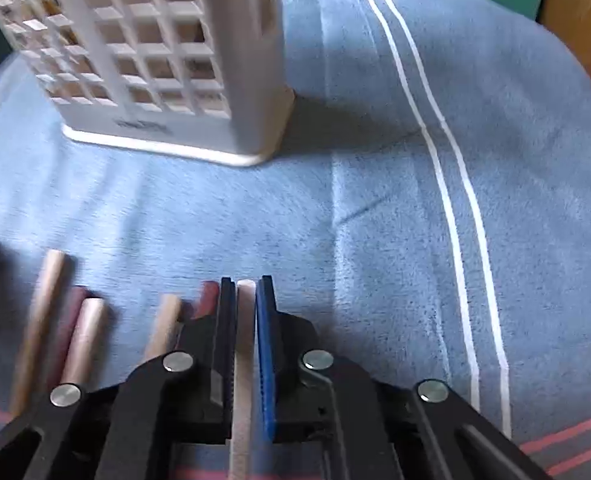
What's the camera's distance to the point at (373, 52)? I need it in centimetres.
21.6 cm.
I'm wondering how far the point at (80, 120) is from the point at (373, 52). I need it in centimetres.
18.4 cm.
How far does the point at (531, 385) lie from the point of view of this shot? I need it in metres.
0.124 m.
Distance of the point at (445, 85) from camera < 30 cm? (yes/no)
Yes.
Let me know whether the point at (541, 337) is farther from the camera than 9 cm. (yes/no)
Yes.
